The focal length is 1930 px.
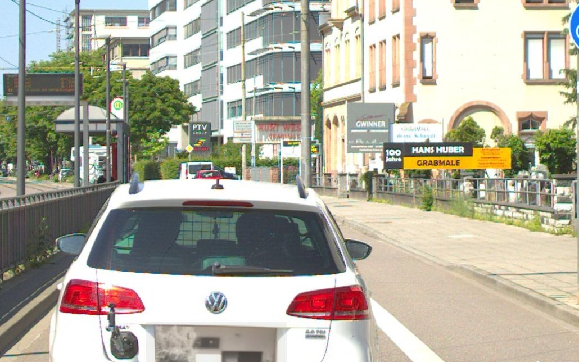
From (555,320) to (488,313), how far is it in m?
0.74

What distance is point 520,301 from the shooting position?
23.3 m

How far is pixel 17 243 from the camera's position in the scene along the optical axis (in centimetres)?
2213

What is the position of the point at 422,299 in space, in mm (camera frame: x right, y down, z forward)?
(1565, 1393, 22748)

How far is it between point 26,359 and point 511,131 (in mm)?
60054

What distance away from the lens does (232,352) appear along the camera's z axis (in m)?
9.14

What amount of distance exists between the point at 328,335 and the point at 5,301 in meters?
11.5

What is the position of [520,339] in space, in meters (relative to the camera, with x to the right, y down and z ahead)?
(2.15, 1.46, 17.95)

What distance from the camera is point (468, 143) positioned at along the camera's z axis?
74196 millimetres

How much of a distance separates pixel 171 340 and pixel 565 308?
12.0 meters

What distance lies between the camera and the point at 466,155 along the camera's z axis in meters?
72.0

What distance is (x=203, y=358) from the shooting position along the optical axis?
30.0 feet

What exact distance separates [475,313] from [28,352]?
6409 mm

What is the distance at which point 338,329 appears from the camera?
901cm

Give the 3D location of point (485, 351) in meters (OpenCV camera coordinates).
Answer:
(1.69, 1.47, 16.69)

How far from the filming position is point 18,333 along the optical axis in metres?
16.5

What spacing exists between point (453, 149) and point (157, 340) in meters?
63.4

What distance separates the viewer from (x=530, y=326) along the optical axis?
762 inches
